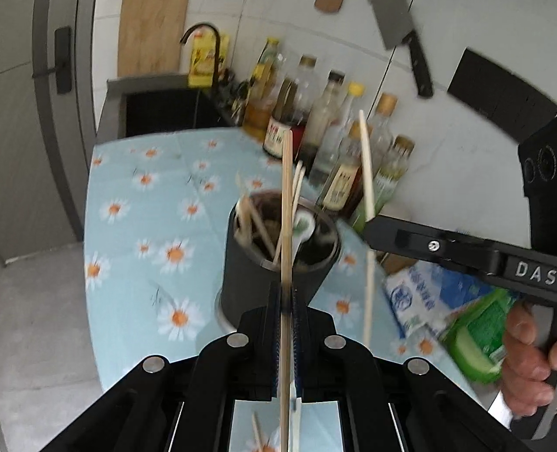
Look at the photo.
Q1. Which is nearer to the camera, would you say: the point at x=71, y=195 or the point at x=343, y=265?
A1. point at x=343, y=265

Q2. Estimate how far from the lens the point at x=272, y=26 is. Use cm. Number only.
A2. 68.0

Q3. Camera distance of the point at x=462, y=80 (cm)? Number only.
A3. 29.1

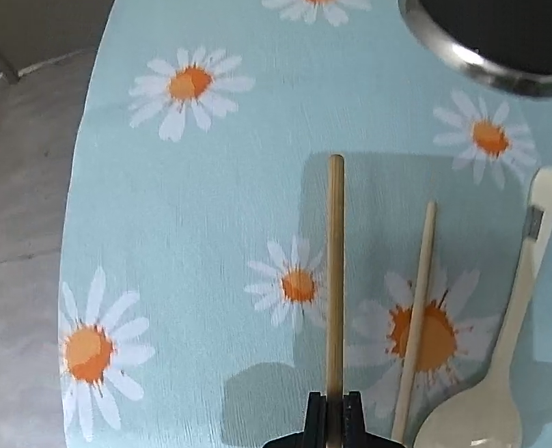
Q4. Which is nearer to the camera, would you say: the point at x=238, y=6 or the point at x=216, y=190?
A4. point at x=216, y=190

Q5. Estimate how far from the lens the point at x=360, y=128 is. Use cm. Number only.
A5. 18.6

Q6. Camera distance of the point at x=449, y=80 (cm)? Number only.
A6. 19.7

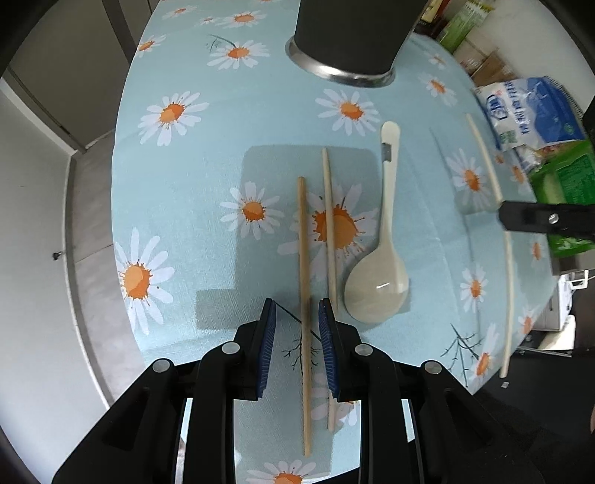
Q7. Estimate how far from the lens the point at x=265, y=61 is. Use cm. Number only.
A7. 16.2

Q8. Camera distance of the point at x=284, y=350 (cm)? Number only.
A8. 12.7

